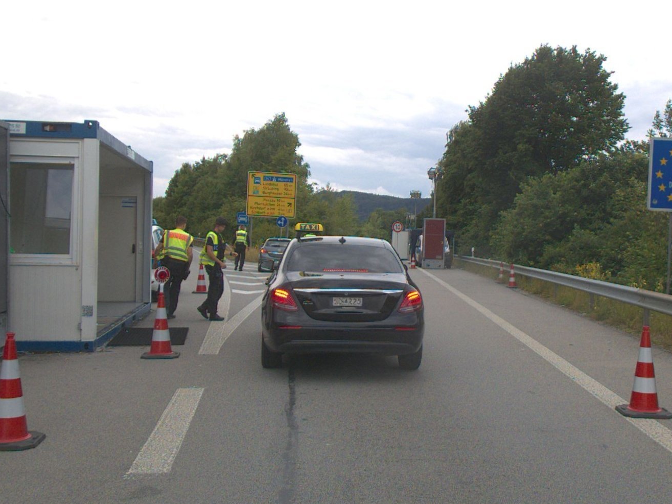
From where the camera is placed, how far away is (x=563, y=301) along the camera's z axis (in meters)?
20.6

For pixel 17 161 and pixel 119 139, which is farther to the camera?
pixel 119 139

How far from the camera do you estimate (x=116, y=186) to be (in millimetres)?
16360

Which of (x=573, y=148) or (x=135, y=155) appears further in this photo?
(x=573, y=148)

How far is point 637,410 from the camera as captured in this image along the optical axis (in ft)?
24.0

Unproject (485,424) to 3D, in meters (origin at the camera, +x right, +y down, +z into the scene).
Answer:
(1.25, 1.37, 6.87)

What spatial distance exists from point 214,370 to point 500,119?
129ft

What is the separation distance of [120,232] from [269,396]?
9454 mm

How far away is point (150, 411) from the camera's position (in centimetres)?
716

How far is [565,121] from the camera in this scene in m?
44.3

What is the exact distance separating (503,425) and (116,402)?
3.42m

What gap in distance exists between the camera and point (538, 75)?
4520 cm

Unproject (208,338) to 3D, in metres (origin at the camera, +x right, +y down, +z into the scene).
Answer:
(-1.85, 1.19, 12.17)

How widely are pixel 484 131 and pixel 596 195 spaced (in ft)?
62.3

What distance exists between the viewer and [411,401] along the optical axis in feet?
25.9

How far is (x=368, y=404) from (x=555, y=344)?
17.9ft

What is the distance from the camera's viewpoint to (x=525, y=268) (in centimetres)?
2680

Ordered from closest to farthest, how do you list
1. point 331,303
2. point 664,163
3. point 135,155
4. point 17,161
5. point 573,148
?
point 331,303, point 17,161, point 135,155, point 664,163, point 573,148

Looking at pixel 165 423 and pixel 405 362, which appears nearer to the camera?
pixel 165 423

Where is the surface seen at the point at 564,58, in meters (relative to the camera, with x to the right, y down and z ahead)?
(13.01, -10.50, 46.19)

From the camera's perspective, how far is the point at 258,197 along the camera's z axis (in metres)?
56.2

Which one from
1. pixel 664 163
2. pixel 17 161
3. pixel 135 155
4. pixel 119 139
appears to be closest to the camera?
pixel 17 161

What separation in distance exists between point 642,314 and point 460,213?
157ft
